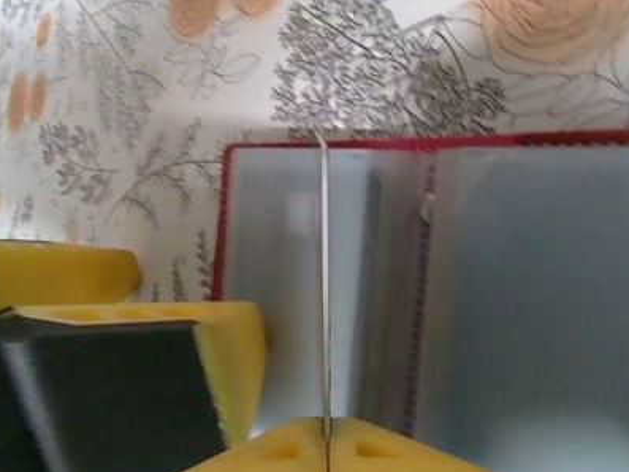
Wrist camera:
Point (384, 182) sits 0.144 metres from the camera.
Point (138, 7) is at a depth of 0.263 metres.
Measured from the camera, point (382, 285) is 0.145 metres away.
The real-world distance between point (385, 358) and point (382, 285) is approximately 0.017 metres.
